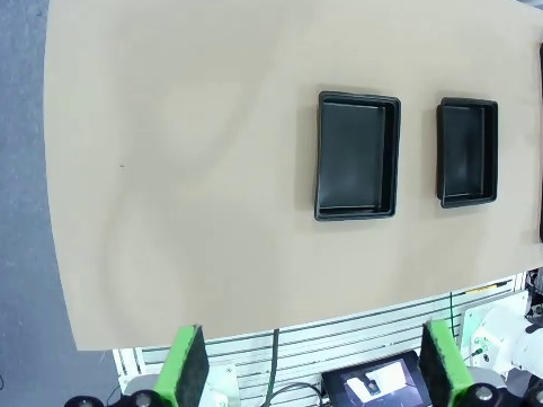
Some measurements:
What is the maximum extent of the black tray near (359,125)? I need it in centimetres. Just the number.
Answer: 18.7
Does a 8 centimetres opening suffice to grasp the black tray near (359,125) across its width? Reply YES or NO.
Answer: NO
Can you tell how far the black tray near (359,125) is from the camera? I need it in centimetres. Just the number.
Answer: 62.7
